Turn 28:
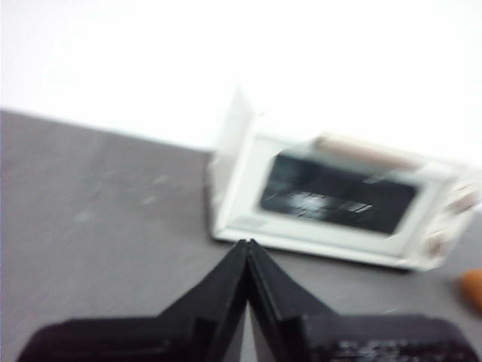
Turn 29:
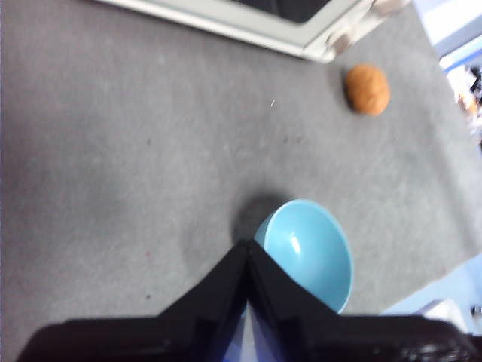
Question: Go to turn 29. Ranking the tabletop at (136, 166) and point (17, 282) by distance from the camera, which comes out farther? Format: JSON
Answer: {"value": "tabletop at (136, 166)"}

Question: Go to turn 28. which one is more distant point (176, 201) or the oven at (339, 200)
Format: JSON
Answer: {"value": "point (176, 201)"}

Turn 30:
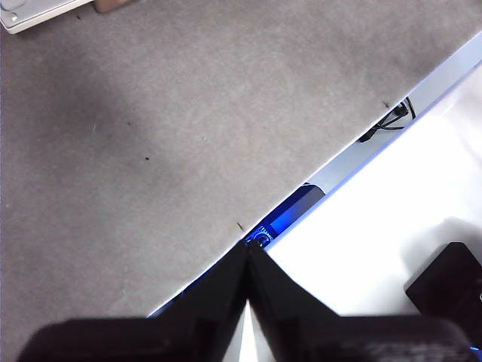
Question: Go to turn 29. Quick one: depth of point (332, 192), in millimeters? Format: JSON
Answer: {"value_mm": 476}

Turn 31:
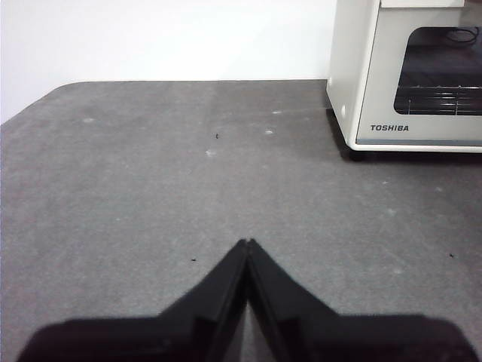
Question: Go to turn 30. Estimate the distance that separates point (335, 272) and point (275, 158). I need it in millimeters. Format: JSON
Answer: {"value_mm": 129}

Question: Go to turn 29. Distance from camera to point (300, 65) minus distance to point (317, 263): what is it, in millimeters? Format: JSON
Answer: {"value_mm": 136}

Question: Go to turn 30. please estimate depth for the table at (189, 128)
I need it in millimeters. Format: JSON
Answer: {"value_mm": 329}

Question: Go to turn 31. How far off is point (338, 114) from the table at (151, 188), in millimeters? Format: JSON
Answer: {"value_mm": 260}

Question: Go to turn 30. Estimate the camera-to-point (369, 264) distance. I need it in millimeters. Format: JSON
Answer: {"value_mm": 354}

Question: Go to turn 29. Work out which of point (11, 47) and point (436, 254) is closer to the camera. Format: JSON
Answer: {"value": "point (11, 47)"}

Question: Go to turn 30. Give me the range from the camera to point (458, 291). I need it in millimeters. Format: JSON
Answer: {"value_mm": 352}

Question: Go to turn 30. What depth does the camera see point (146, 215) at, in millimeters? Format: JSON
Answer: {"value_mm": 307}

